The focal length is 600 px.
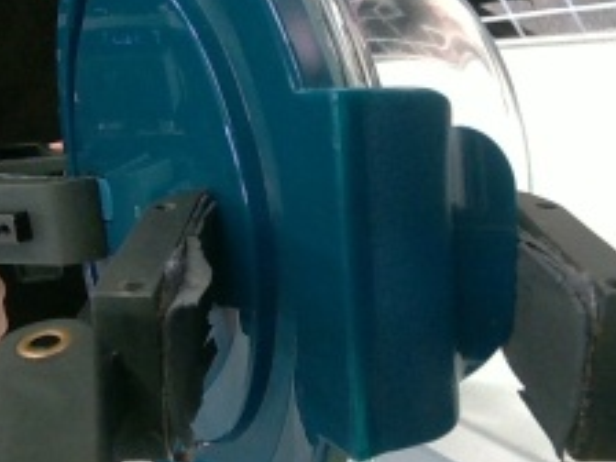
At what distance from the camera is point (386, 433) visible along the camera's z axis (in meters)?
0.08

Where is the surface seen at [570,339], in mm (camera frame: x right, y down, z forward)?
(33, 13, 75)

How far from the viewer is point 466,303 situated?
3.34 inches

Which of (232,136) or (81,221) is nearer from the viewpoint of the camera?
(232,136)

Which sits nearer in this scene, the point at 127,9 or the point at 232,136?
the point at 232,136

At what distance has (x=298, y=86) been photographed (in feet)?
0.25

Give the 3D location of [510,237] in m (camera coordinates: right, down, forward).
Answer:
(0.029, 0.001, 0.086)

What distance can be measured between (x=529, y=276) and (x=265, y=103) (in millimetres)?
44

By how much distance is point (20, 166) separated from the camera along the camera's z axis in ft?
0.73

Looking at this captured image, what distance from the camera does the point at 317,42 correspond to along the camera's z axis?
0.08 meters

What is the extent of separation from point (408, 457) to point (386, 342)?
0.36 meters

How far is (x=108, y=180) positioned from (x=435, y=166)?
0.13m

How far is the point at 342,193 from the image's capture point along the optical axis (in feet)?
0.23

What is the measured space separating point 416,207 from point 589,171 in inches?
15.21

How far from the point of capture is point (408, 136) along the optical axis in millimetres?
72

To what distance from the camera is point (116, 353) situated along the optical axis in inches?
2.70

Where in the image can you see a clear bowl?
(433, 23)
